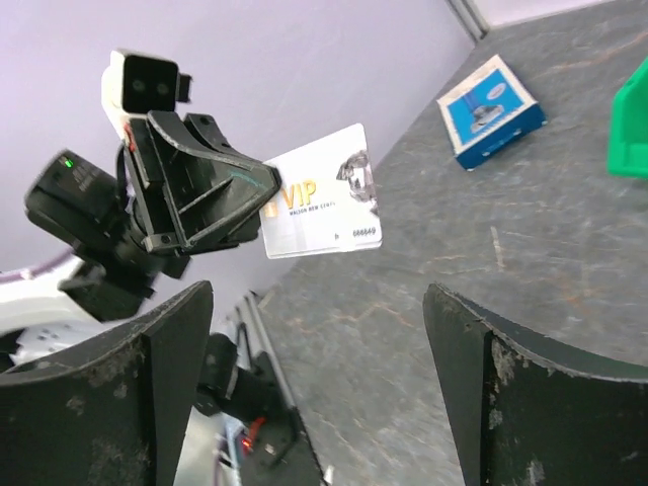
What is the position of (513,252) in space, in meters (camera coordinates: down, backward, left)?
(0.009, -0.417, -0.203)

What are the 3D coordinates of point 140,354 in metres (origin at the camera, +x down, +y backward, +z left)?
(0.025, -0.090, 0.042)

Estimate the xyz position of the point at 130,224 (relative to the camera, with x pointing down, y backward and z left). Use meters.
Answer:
(-0.016, -0.312, 0.152)

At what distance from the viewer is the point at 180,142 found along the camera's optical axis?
0.26m

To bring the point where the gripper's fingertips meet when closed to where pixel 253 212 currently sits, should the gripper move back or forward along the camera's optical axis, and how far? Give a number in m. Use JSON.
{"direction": "forward", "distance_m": 0.085}

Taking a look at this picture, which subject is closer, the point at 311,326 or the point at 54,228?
the point at 54,228

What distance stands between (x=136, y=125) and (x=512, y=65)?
0.60m

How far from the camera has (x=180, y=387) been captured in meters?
0.12

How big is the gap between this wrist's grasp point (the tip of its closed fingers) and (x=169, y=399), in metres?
0.06

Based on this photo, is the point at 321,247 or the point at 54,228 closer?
the point at 321,247

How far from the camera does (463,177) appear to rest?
1.818 feet

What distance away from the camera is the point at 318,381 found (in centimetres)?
52.4

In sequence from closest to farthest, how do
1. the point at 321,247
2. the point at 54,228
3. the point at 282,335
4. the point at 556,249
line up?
the point at 321,247 → the point at 54,228 → the point at 556,249 → the point at 282,335

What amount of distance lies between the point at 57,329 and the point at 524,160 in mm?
585

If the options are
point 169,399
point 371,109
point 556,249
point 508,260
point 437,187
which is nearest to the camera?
point 169,399

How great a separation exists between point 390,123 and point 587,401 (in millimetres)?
814

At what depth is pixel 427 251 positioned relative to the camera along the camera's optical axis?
517 millimetres

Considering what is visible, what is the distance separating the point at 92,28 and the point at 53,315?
18.73 inches

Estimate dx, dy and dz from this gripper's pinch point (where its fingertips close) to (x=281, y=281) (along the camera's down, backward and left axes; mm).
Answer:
(55, -624, 76)

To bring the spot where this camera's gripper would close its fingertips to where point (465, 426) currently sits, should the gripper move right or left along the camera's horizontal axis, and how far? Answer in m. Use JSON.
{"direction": "right", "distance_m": 0.042}

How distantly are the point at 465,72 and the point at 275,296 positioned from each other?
21.65 inches

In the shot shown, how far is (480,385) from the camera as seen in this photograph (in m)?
0.10

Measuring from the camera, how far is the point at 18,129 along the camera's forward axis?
24.86 inches

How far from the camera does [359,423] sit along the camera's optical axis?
43.2 cm

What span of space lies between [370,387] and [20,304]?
37.8cm

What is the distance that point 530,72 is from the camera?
58.6 cm
